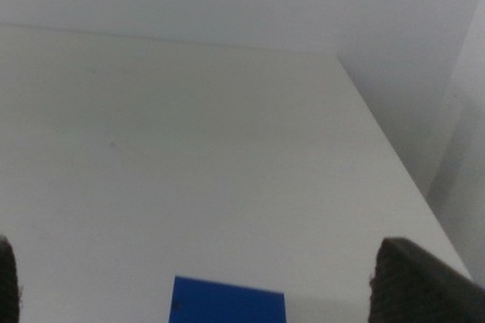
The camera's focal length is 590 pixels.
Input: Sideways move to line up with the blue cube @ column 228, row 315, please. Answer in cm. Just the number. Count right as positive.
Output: 1.9
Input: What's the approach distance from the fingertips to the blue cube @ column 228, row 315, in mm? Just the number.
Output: 109
